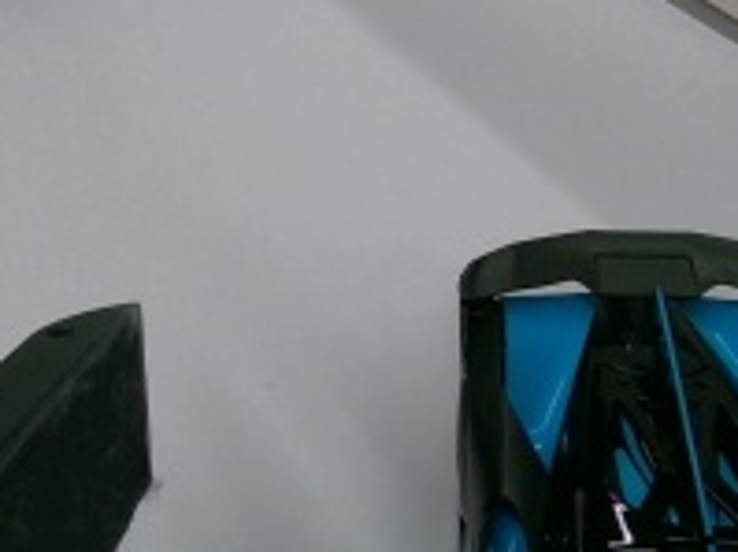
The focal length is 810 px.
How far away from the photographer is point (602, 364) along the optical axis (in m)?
0.136

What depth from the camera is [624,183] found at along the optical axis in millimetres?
206

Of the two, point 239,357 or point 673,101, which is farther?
point 673,101

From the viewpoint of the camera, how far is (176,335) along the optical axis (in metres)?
0.178

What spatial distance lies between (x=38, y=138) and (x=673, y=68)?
182 millimetres

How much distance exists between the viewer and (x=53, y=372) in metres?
0.079

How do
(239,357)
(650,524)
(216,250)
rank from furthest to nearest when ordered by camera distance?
1. (216,250)
2. (239,357)
3. (650,524)

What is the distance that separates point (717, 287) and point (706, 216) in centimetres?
6.2

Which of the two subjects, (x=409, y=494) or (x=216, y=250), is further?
(x=216, y=250)

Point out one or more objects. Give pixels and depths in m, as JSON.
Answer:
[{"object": "car", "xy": [624, 550], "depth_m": 0.112}]

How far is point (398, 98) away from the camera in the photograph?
0.755 ft

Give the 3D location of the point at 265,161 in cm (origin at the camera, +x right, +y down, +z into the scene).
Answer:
(-2.7, -3.0, 21.4)

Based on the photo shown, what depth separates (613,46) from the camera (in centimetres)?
24.4

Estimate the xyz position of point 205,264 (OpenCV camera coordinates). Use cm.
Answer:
(-3.8, -0.3, 19.1)

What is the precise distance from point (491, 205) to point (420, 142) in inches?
1.15

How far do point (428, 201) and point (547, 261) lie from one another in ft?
0.204

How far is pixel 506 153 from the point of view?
214 millimetres

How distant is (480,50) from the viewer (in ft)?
0.800
